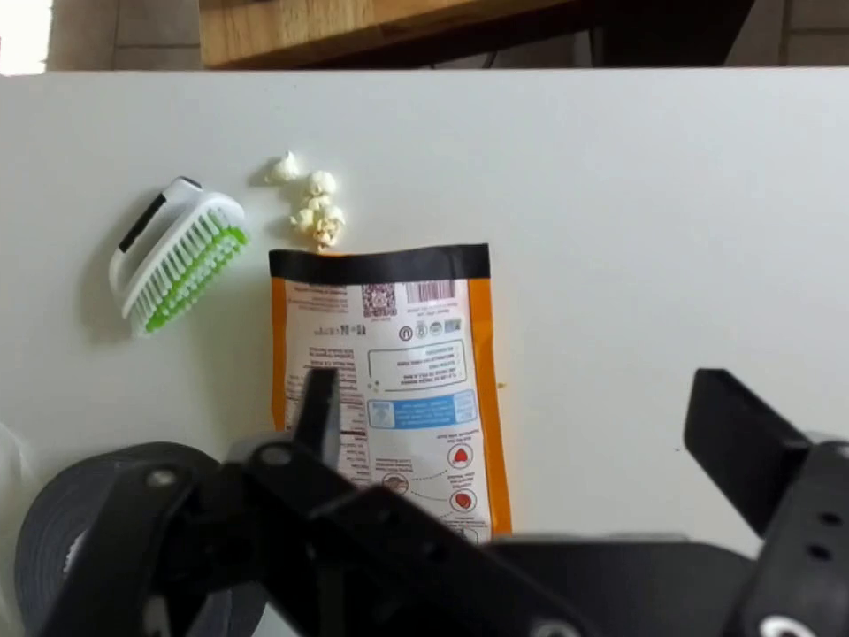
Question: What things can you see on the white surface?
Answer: A brush, popcorn pieces, a pouch and a dark roll

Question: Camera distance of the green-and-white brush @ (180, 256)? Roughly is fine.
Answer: That's 16 in.

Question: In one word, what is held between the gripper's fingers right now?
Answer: Nothing

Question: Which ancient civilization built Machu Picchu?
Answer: The Inca

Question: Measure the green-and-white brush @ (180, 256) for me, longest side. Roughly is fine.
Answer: It's about 4 in long.

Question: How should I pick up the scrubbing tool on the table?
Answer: Grip it by its handle and keep the bristles free.

